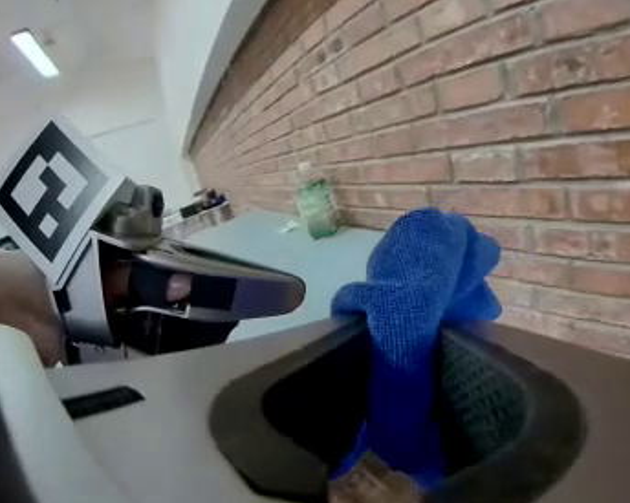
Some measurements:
For this image, is the camera closer to the cloth at pixel <412, 293> or not, when compared with point <627, 200>? Return JSON.
Answer: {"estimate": true}
Which is farther out, point <625, 8> or point <303, 83>? Return JSON.
Answer: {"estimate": "point <303, 83>"}
How far is point <603, 68> from me, looking through this camera, in mm? Return JSON.
Answer: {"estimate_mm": 147}
